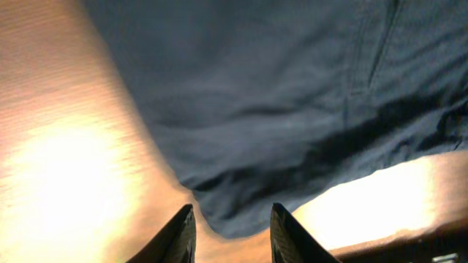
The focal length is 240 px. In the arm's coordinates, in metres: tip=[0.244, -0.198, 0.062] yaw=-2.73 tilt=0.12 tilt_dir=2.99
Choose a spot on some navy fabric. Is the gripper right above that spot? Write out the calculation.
Navy fabric: pixel (278, 95)
Spot straight below the gripper: (223, 126)
Offset right in the image ≈ 0.036 m
Offset up in the image ≈ 0.022 m
Image right, in the arm's axes = (cos(yaw), sin(yaw)) = (cos(-2.73), sin(-2.73)) = (-0.916, -0.400)
Image up, in the arm's axes = (-sin(yaw), cos(yaw)) = (0.400, -0.916)
Move = offset right × image right + offset up × image up = 0.036 × (-0.916, -0.400) + 0.022 × (0.400, -0.916) = (-0.024, -0.035) m
Goal = tip + move = (0.244, -0.198) + (-0.024, -0.035) = (0.220, -0.233) m
Length of the move = √((-0.024)² + (-0.035)²) = 0.042 m
Lined up (within 0.02 m)? 0.042 ≥ 0.02, so no
